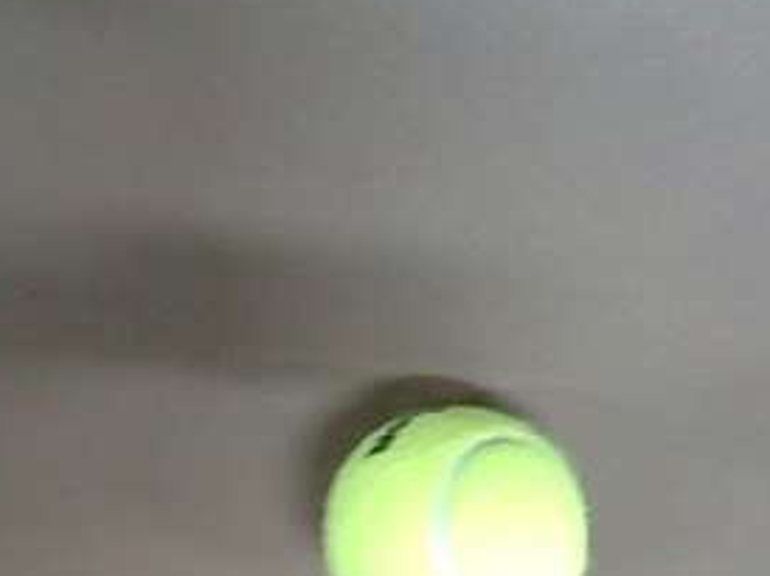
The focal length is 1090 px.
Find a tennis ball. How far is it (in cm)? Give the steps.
Location: (459, 535)
Endpoints: (328, 567), (584, 503)
Span in the image = √((584 − 328)² + (567 − 503)²) = 264 px
Actual span ≈ 6.6 cm
Depth = focal length × actual span / span in the image = 1090 × 6.6 / 264 = 27.2 cm
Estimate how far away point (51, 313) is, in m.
0.290
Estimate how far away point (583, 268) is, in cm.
28.5
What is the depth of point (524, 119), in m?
0.269
